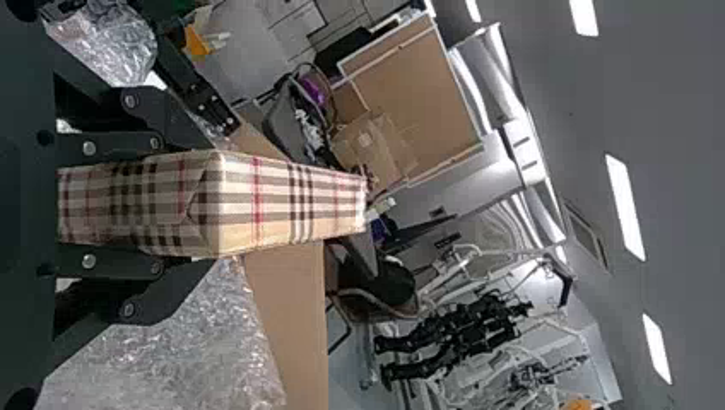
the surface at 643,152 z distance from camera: 3.02 meters
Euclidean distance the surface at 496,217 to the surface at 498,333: 2.71 meters
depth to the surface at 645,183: 3.19 meters
